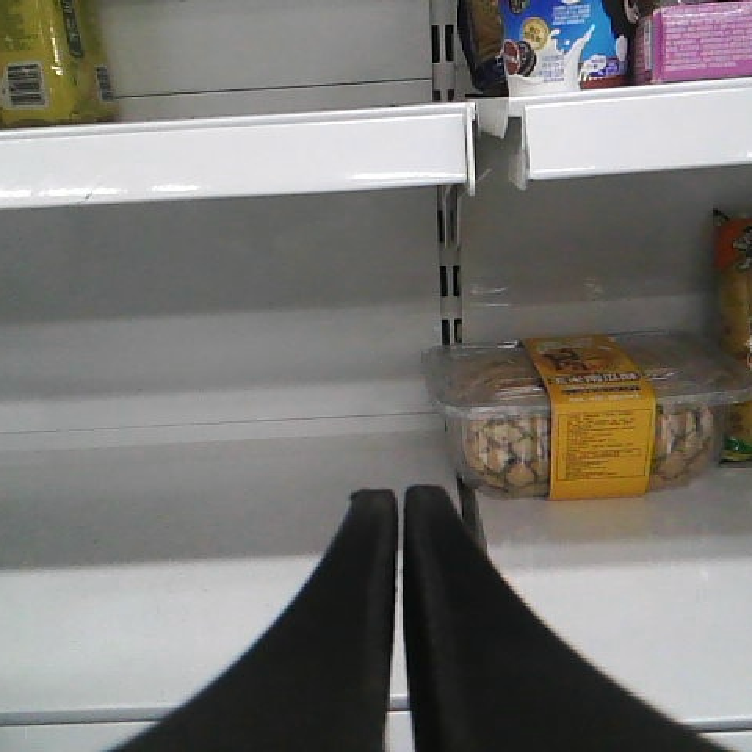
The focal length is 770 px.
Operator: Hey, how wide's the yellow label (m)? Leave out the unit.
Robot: 0.076
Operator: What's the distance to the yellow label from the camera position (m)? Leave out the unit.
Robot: 0.551
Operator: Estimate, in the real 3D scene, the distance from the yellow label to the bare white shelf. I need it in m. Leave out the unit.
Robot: 0.305
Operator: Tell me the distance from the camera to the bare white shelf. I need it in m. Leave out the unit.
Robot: 0.492
